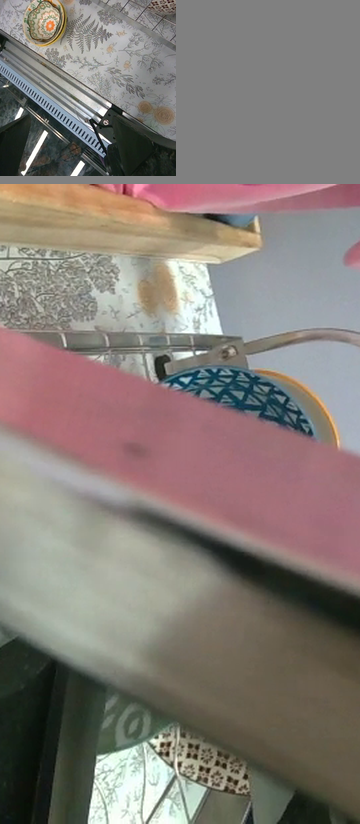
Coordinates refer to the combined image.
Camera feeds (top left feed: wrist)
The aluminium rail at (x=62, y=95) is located 266 mm from the end effector's fingertips.
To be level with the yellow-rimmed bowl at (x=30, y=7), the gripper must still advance 320 mm.
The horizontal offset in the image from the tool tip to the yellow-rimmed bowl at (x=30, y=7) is 106 mm to the left.
